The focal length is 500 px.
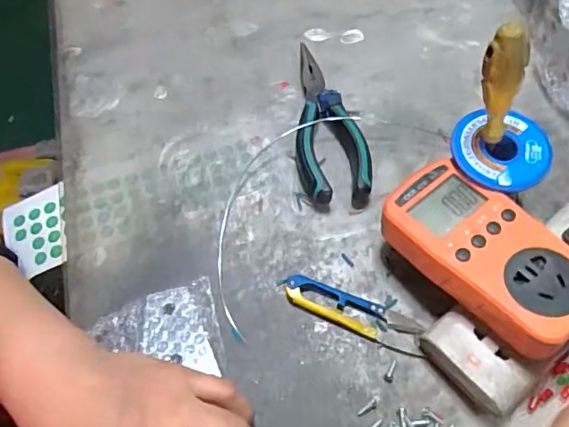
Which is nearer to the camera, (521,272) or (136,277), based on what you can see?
(521,272)

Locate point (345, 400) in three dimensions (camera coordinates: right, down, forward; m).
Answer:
(0.038, 0.118, 0.316)

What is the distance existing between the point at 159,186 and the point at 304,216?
115mm

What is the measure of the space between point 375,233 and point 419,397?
0.382 feet

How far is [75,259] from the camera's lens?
1.194ft

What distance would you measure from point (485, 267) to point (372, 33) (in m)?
0.26

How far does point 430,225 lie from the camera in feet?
1.02

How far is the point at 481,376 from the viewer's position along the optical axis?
29.3 cm

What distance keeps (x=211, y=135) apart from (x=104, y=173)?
0.09 meters

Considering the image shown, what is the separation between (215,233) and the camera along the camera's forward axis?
0.37 m

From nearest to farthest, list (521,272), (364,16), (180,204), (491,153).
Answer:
(521,272) < (491,153) < (180,204) < (364,16)

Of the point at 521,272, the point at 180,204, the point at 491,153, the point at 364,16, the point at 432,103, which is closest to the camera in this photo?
the point at 521,272

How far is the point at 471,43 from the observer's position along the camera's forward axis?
45.5cm

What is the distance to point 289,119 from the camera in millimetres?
418

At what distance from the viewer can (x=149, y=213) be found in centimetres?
37.8

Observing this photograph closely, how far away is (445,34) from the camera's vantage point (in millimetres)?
461

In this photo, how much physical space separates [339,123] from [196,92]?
127mm

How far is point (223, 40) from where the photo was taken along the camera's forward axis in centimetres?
45.8

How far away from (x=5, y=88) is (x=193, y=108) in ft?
4.79

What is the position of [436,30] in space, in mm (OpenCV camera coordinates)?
(141, -169, 463)

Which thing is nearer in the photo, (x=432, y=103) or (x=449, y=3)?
(x=432, y=103)

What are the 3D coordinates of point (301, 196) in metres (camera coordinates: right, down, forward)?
(0.013, -0.013, 0.382)
